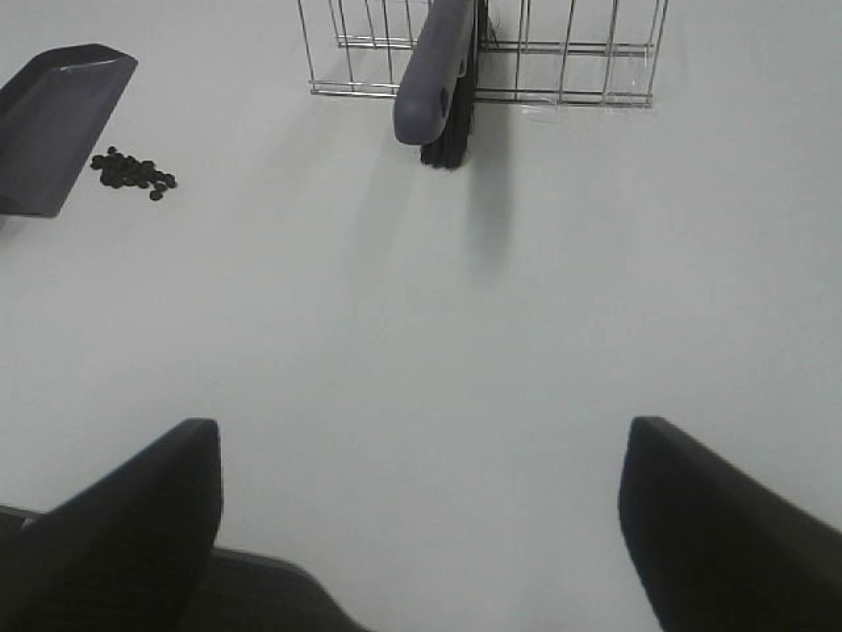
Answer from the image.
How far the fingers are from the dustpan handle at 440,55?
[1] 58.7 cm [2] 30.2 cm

[2]

